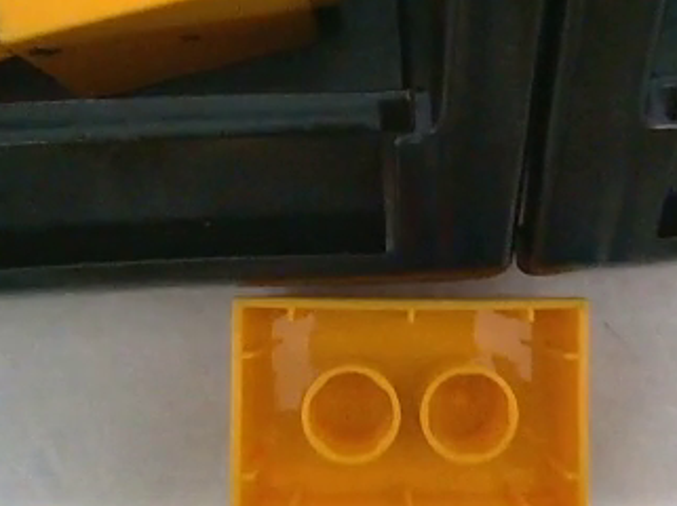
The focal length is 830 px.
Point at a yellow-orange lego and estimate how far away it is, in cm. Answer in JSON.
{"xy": [384, 412], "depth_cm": 11.4}
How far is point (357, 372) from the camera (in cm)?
11.2
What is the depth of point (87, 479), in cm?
13.1
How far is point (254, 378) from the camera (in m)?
0.113
